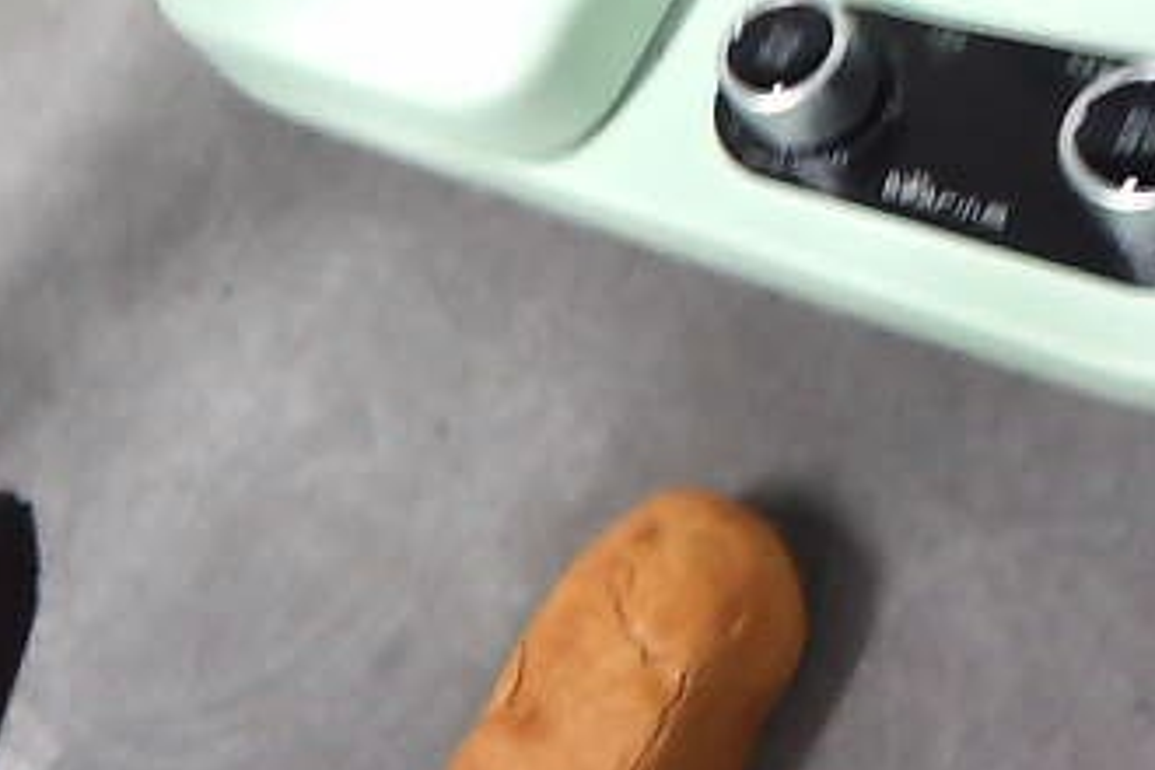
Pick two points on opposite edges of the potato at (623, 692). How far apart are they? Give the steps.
Real span ≈ 5.6 cm
Edge pixels: (522, 635), (747, 762)
Span in the image = √((747 − 522)² + (762 − 635)²) = 258 px
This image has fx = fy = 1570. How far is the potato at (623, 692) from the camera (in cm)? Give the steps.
Distance = focal length × real span / span in the image = 1570 × 5.6 / 258 = 34.1 cm
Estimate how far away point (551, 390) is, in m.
0.434
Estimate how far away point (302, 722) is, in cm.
42.0
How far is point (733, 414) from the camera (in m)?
0.403
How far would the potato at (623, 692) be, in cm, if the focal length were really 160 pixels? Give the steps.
Distance = focal length × real span / span in the image = 160 × 5.6 / 258 = 3.5 cm
